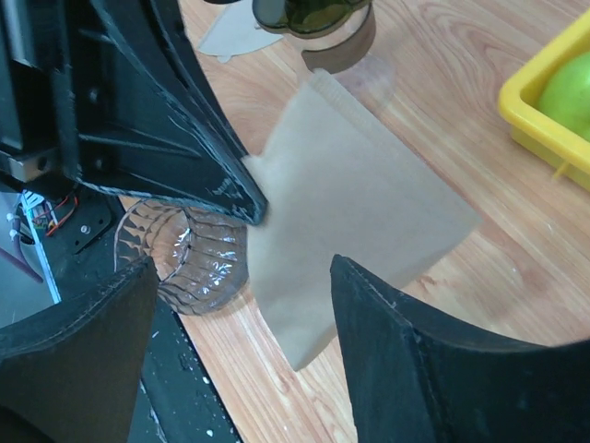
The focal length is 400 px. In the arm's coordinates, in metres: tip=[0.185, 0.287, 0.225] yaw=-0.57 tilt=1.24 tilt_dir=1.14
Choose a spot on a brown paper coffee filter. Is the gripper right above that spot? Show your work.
Brown paper coffee filter: at (363, 205)
Where the gripper would land: (256, 280)
Error right in the picture: about 0.050 m
Error up in the picture: about 0.026 m
Picture right, in the arm's axes = (cos(yaw), sin(yaw)) = (cos(-0.57), sin(-0.57)) = (0.842, -0.540)
Picture up, in the arm's axes = (-sin(yaw), cos(yaw)) = (0.540, 0.842)
Move = error right * picture right + error up * picture up = 0.050 * (0.842, -0.540) + 0.026 * (0.540, 0.842) = (0.056, -0.005) m
Target = tip + move = (0.185, 0.287) + (0.056, -0.005) = (0.241, 0.282) m
Distance to move = sqrt(0.056^2 + (-0.005)^2) = 0.056 m
Lined up (within 0.02 m)? 0.056 >= 0.02, so no
